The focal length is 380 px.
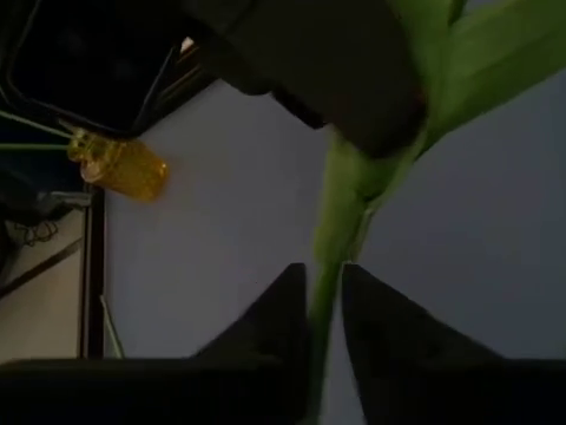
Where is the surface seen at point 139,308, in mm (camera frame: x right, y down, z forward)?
(-157, 106, 424)

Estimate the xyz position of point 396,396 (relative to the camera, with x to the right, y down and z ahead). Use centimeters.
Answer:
(2.0, 3.2, 6.5)

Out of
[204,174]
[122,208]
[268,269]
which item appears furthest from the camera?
[122,208]

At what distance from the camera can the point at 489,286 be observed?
0.827 ft

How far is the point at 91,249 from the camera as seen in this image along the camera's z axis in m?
0.492

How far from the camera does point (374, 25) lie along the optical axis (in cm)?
6.7

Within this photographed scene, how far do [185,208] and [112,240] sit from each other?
125mm

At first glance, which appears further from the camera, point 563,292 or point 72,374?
point 563,292

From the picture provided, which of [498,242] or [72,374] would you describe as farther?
[498,242]

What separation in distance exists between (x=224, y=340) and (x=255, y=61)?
5.0 cm

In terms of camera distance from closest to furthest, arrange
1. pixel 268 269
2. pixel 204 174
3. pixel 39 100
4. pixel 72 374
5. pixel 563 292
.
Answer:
pixel 72 374 < pixel 39 100 < pixel 563 292 < pixel 268 269 < pixel 204 174

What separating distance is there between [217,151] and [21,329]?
2212 millimetres

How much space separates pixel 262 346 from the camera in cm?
6.1

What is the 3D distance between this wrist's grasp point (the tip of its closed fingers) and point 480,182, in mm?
221

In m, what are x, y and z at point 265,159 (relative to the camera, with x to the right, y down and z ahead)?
(-0.018, -0.055, 0.402)

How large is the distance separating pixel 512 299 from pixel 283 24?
0.812ft

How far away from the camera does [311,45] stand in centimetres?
6.8

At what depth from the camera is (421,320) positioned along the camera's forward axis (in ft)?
0.227

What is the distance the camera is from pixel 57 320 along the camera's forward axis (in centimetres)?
194.2

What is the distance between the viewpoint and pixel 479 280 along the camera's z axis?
0.257 metres

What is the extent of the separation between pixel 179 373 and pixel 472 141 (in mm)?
312

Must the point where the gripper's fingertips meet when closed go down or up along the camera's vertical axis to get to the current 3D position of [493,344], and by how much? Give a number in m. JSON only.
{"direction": "down", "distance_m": 0.065}

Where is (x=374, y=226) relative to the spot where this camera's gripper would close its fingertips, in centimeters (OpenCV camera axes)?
(6.1, -0.9, 20.3)

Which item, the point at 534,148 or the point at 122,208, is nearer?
the point at 534,148

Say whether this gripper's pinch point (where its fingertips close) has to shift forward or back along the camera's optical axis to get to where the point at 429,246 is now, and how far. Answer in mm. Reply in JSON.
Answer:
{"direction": "forward", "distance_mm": 174}

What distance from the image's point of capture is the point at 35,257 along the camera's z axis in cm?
226.2

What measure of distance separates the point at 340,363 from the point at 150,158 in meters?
0.327
